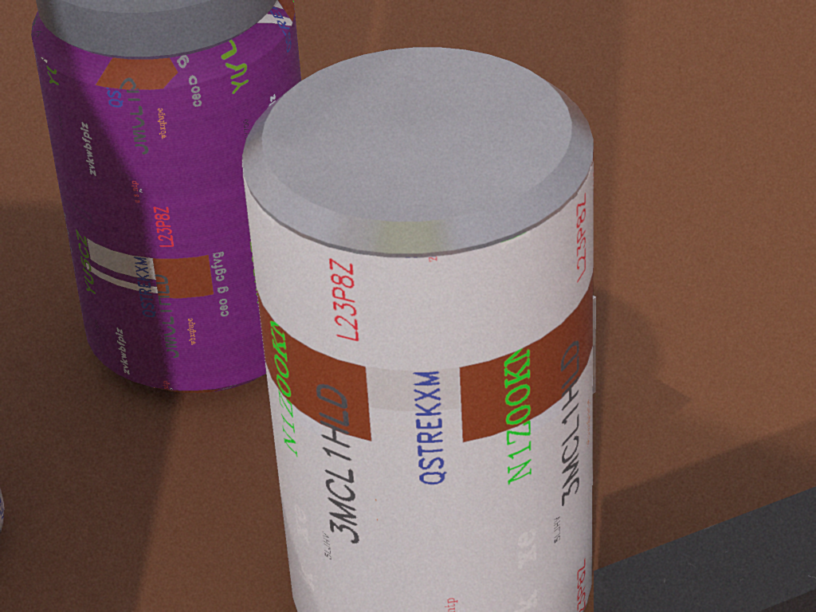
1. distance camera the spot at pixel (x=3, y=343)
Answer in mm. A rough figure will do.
559
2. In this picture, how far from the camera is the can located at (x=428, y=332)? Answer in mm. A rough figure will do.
396
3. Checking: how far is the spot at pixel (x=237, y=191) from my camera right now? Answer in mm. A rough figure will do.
500
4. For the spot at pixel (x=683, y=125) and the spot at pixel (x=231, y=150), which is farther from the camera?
spot at pixel (x=683, y=125)
